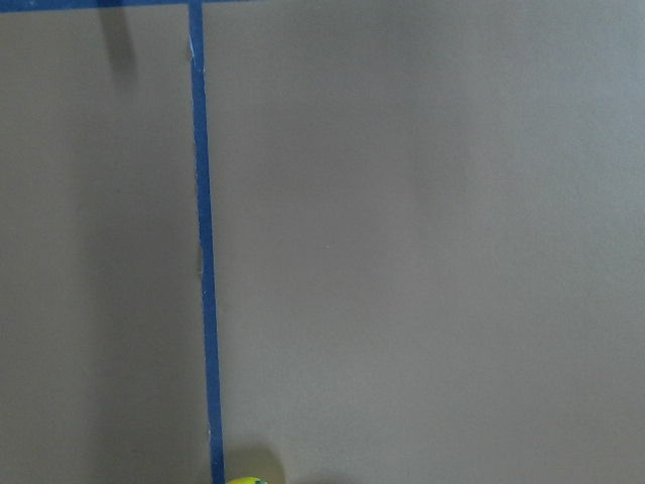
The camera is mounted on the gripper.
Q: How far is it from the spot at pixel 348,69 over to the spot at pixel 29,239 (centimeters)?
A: 26.5 centimeters
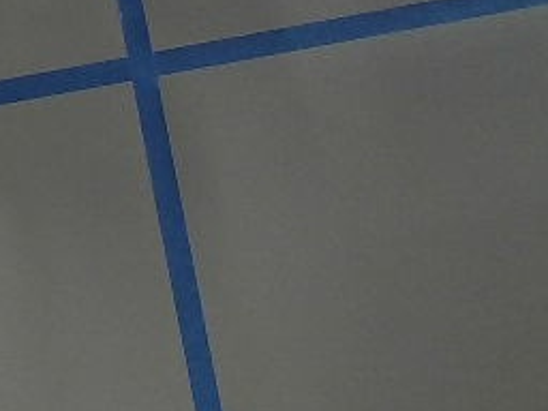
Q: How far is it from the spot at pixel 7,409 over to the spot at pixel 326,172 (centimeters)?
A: 15.3 centimeters
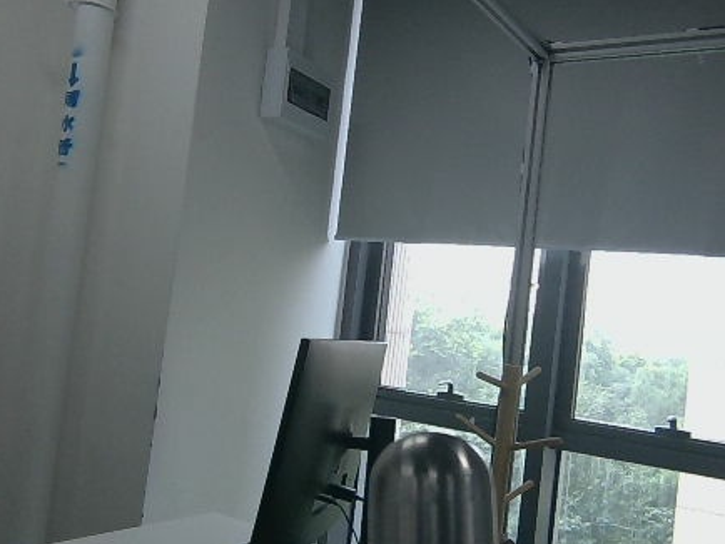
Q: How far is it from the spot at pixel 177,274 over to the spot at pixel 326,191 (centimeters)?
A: 84.2 centimeters
